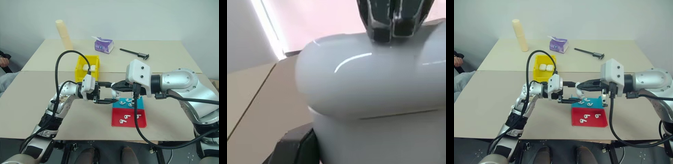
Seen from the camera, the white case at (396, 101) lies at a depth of 73 mm.
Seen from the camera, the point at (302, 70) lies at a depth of 75 mm.
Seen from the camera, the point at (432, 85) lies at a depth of 69 mm.
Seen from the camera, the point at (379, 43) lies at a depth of 73 mm.
